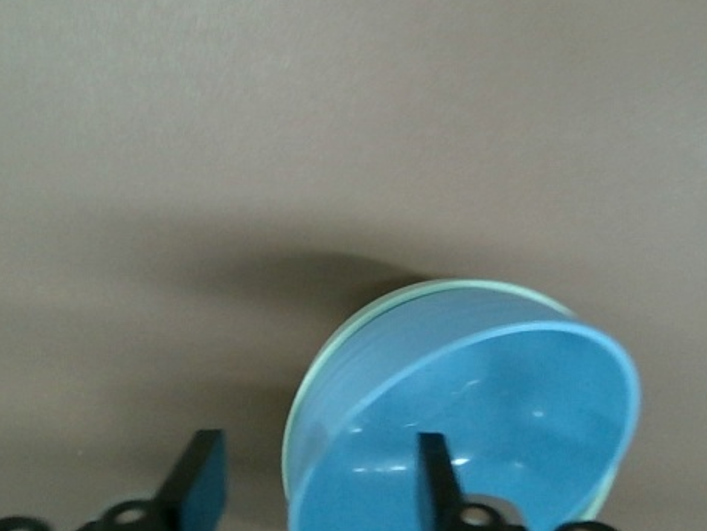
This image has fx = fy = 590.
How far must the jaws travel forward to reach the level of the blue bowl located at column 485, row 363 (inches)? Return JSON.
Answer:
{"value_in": 4}
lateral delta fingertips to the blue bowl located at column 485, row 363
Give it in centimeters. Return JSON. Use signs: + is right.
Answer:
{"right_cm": 7}
